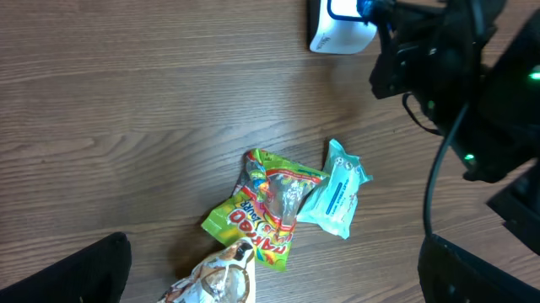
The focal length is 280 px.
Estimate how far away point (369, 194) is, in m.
0.444
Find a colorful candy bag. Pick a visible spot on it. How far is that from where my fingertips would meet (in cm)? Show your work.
Where the fingertips would meet: at (268, 249), depth ≈ 9.5 cm
Colorful candy bag: at (256, 215), depth ≈ 36.8 cm
Forward = object depth - fingertip depth = 36.8 - 9.5 = 27.3 cm
Right of the fingertips ≈ -2.0 cm
Down from the fingertips ≈ 5.0 cm
Distance = √(forward² + right² + down²) = √(27.3² + (-2.0)² + 5.0²) = 27.8 cm
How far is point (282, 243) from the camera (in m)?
0.382
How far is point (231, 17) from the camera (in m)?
0.412
